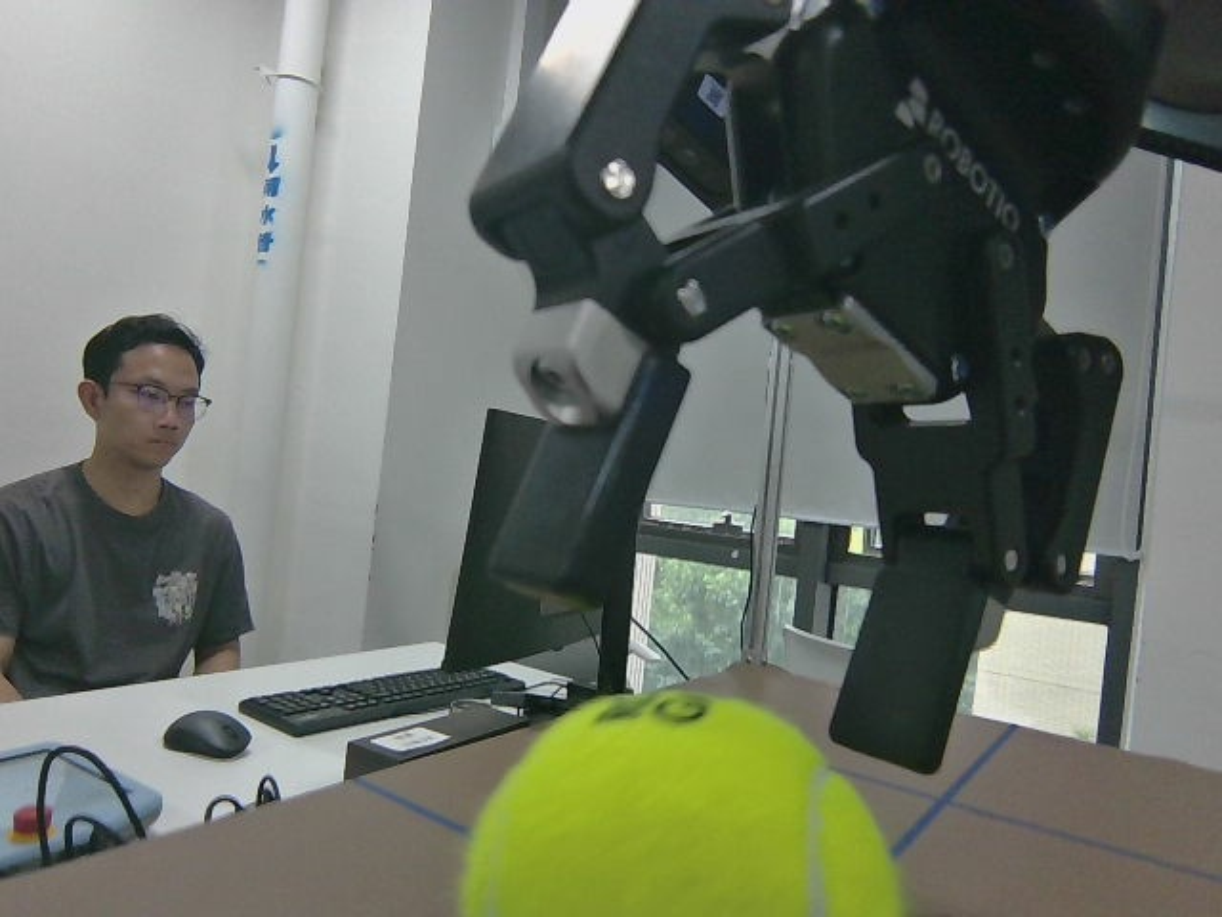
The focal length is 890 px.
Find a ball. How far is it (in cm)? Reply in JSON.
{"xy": [678, 812], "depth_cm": 11.2}
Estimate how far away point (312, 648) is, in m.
2.417
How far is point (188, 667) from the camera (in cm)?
169.9
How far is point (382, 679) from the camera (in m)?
1.404
